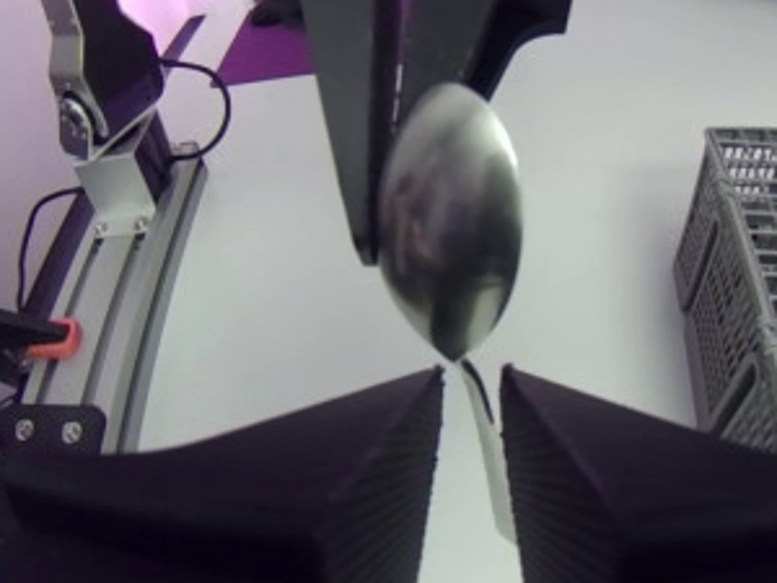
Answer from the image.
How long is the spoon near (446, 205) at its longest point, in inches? It's about 1.6 inches long.
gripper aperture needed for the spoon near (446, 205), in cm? Just about 2.0 centimetres.
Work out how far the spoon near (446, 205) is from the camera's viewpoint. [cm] About 7.6 centimetres from the camera.
